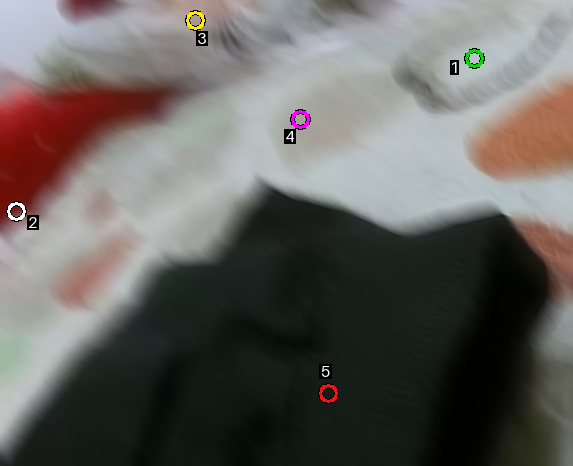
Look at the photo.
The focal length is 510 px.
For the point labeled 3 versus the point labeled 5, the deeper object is the point labeled 3.
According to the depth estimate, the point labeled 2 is 728 mm from the camera.
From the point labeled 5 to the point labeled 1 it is 269 mm.
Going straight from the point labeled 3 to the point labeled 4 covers 368 mm.
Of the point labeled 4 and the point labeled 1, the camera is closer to the point labeled 1.
